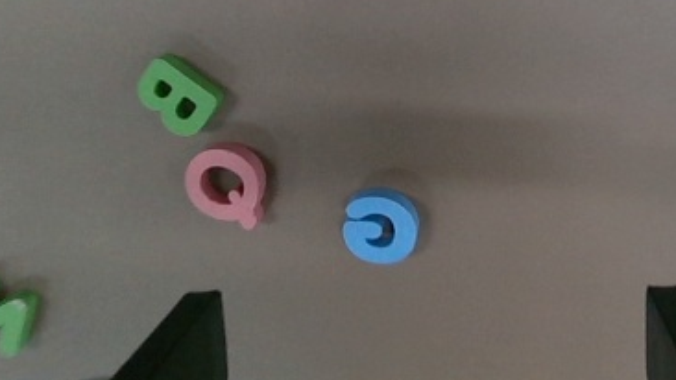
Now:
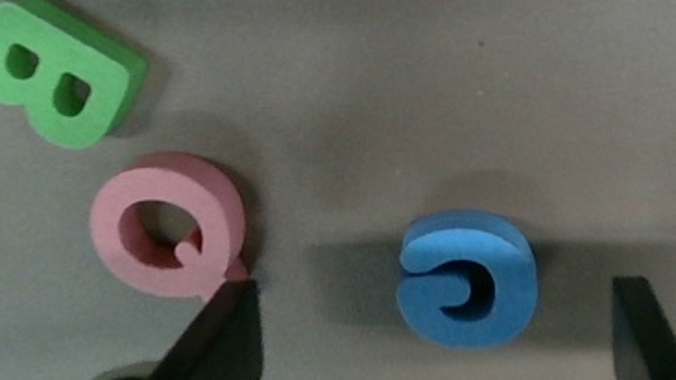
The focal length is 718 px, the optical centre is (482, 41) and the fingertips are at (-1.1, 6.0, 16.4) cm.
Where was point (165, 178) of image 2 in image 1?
[228, 155]
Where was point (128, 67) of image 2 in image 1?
[216, 96]
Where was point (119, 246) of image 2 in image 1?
[199, 189]
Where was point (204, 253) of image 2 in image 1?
[243, 197]
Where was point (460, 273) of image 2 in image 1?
[377, 221]
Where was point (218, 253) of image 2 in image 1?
[251, 198]
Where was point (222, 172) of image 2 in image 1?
[258, 156]
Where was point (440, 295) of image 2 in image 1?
[365, 232]
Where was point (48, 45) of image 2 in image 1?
[177, 82]
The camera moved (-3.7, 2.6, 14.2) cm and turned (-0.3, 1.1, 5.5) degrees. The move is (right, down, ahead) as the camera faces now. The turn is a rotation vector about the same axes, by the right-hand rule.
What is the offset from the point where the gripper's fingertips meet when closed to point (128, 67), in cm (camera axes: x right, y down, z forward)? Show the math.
Match in image 1: (216, 96)
Lens distortion: small
With the camera's turn undone = (216, 96) rotated by (0.3, -1.1, -5.5) degrees = (207, 119)
Parallax in x = 207 − 128 = 79 px
Pixels from centre = 207 − 482 = -275 px
Depth = (focal length × move right − pixels from centre × move ahead) / parallax = (718 × (-3.7) − (-275) × 14.2) / 79 = (-2656.6 − (-3905)) / 79 = 1248.4 / 79 = 15.8 cm
Right of the camera = (x − centre x) × depth / focal length = (128 − 482) × 15.8 / 718 = -7.8 cm
Down from the camera = (y − centre y) × depth / focal length = (67 − 41) × 15.8 / 718 = 0.6 cm
From the fingertips = (right, down, depth) − fingertips = (-7.8, 0.6, 15.8) − (-1.1, 6.0, 16.4) = (-6.7, -5.4, -0.6) cm
Between the fingers? no
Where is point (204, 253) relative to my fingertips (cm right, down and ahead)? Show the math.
Match in image 1: (243, 197)
Lens distortion: small, but there's too little parallax to triangulate reliably
Depth ≈ 15.8 cm
Right of the camera = (x − centre x) × depth / focal length = (204 − 482) × 15.8 / 718 = -6.1 cm
Down from the camera = (y − centre y) × depth / focal length = (253 − 41) × 15.8 / 718 = 4.7 cm
From the fingertips = (right, down, depth) − fingertips = (-6.1, 4.7, 15.8) − (-1.1, 6.0, 16.4) = (-5.0, -1.3, -0.6) cm
Between the fingers? no
